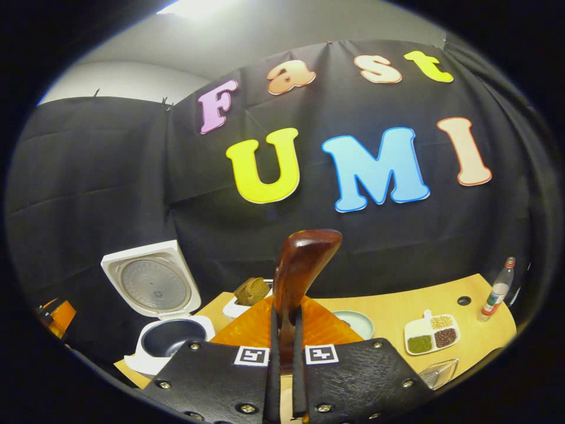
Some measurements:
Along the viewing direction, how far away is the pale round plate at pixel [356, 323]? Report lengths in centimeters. approx. 44.4 centimeters
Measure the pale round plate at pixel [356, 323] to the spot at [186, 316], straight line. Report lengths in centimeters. approx. 49.3 centimeters
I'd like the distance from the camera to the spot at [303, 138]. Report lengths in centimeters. approx. 68.5 centimeters
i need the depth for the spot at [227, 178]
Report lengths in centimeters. approx. 84.2 centimeters
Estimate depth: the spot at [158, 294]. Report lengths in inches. approx. 14.4 inches
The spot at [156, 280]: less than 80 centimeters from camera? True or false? true
